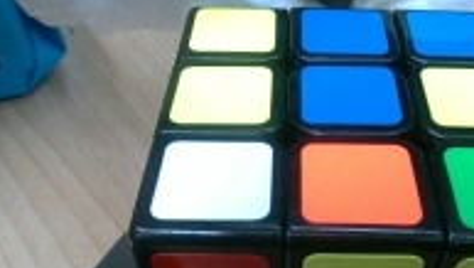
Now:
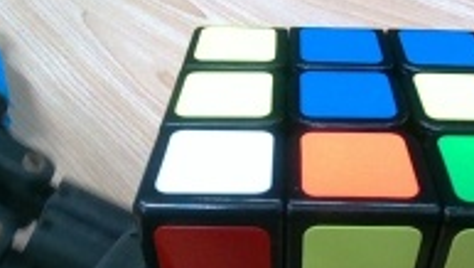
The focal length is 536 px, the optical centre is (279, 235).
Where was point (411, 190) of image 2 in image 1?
moved
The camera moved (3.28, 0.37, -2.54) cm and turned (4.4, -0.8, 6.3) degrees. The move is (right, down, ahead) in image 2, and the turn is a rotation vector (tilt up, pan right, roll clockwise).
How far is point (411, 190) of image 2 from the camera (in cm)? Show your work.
Same point in image 1: it moved, so can't triangulate
Estimated depth: about 6.1 cm
